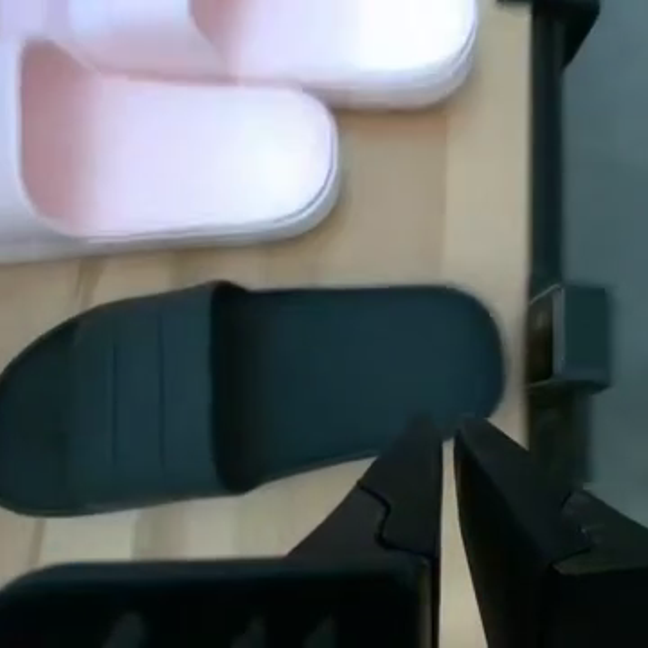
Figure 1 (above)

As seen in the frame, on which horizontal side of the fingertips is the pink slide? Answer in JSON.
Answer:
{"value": "left"}
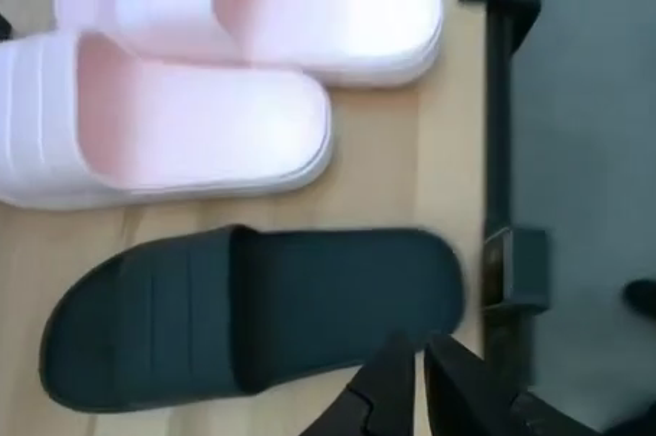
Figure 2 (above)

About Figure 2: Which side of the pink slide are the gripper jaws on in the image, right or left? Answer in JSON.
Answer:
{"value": "right"}
